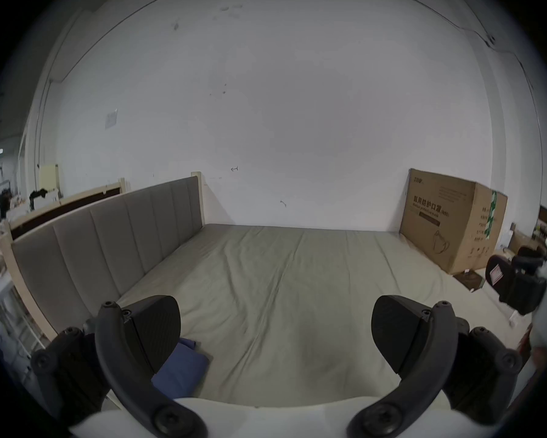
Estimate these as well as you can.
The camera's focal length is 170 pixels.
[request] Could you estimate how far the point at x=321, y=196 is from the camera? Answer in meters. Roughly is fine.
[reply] Somewhere near 1.12 m.
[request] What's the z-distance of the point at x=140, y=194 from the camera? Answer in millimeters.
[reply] Approximately 593 mm.
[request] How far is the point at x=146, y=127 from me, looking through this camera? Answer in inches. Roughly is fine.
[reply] That's 41 in.
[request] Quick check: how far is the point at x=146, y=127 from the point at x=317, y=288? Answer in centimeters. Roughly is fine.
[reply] approx 165 cm
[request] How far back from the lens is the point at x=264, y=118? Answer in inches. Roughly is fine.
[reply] 39 in or so.
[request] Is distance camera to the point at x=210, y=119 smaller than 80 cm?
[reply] no
